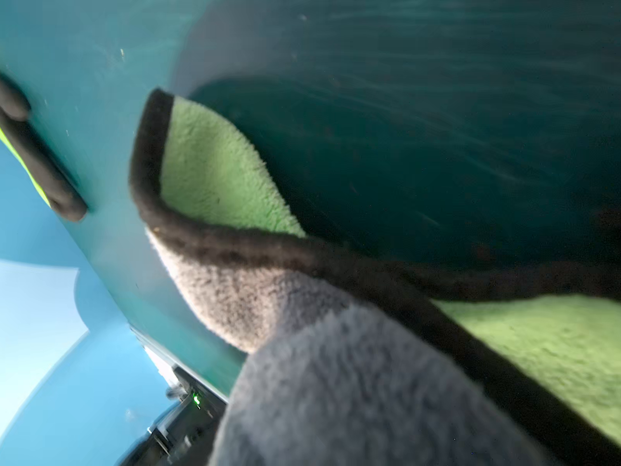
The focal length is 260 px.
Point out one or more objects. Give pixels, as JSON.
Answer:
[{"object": "cloth", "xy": [354, 383]}]

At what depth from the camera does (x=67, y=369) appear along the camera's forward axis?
20.43 inches

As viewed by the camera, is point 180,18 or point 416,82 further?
point 180,18

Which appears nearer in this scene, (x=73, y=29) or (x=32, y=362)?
(x=73, y=29)

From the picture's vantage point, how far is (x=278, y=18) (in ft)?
0.237

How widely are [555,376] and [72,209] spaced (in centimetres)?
40.8

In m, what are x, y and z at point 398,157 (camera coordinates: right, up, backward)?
(0.025, 0.020, -0.075)

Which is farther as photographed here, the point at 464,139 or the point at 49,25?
the point at 49,25

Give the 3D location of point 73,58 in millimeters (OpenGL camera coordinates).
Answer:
(-139, 95, -146)

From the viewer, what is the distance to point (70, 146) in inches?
8.87

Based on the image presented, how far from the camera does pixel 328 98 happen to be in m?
0.076

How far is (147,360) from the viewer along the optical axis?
0.633 meters

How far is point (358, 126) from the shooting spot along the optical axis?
0.250 ft

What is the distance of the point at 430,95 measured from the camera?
6.4 centimetres

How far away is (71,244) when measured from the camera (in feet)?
1.623

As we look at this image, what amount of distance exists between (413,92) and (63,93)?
23.5 centimetres

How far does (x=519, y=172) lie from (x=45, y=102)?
12.51 inches

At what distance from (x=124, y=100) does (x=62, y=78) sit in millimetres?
75
